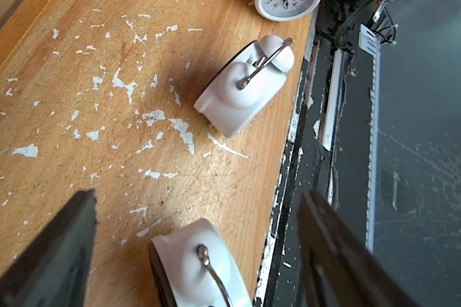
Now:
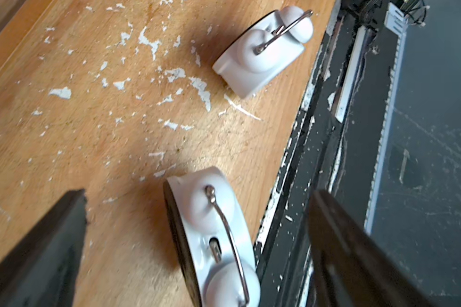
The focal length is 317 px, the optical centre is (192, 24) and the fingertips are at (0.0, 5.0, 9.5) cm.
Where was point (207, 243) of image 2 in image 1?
out of view
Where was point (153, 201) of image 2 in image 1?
[137, 267]
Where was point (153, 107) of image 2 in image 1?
[132, 156]
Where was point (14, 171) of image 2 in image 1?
out of view
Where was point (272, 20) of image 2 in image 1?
[252, 51]
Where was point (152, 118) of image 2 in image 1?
[132, 169]
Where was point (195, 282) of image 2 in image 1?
out of view
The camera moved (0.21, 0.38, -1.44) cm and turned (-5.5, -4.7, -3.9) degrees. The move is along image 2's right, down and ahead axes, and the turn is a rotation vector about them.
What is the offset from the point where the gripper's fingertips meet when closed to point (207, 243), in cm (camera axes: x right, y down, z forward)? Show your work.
In image 1: out of view, so can't triangulate
Depth by eye ≈ 21.0 cm
Right of the camera ≈ 0.9 cm
Down from the camera ≈ 13.6 cm
From the fingertips = (right, down, depth) - fingertips = (0.9, 13.6, 21.0) - (0.0, 5.0, 9.5) = (0.9, 8.6, 11.5) cm
Between the fingers? no
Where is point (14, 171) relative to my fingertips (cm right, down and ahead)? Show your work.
In image 1: out of view, so can't triangulate
Depth by eye ≈ 25.7 cm
Right of the camera ≈ -14.5 cm
Down from the camera ≈ 11.2 cm
From the fingertips = (right, down, depth) - fingertips = (-14.5, 11.2, 25.7) - (0.0, 5.0, 9.5) = (-14.5, 6.2, 16.2) cm
Between the fingers? no
